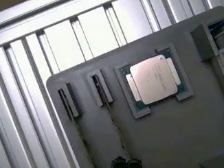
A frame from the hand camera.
lens-to-processor chip at (154, 80) distance:
271 millimetres.
Euclidean the processor chip at (154, 80)–point (56, 164):
138 millimetres.
depth at point (74, 138):
282 millimetres.
point (182, 61) to point (152, 76) straight line:
39 millimetres.
depth to point (134, 139):
281 millimetres.
